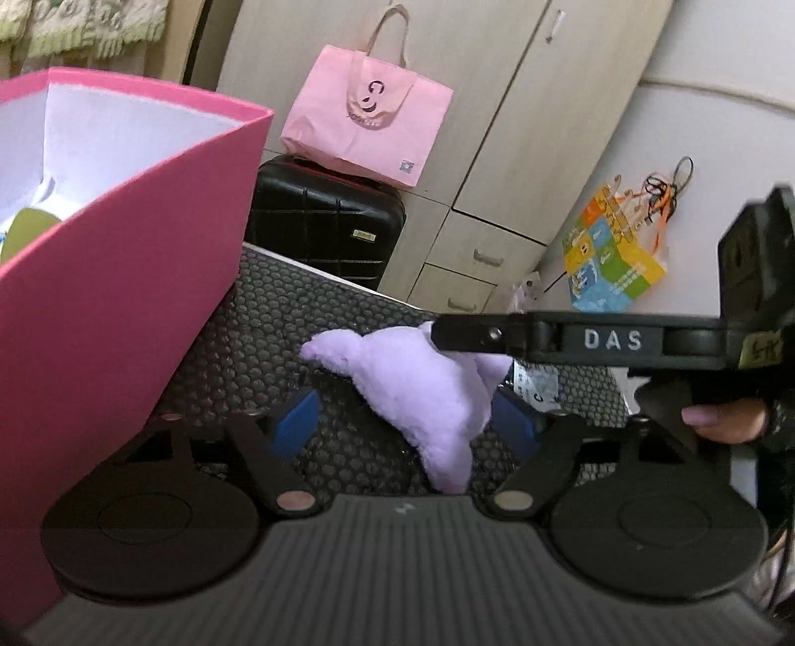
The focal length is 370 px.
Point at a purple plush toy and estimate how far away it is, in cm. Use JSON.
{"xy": [435, 395], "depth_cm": 16.6}
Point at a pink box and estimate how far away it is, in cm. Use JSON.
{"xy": [178, 207], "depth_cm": 10.5}
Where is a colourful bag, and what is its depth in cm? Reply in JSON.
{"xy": [362, 115], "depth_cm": 71.4}
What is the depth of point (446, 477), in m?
0.155
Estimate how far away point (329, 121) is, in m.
0.707
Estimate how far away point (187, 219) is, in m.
0.117
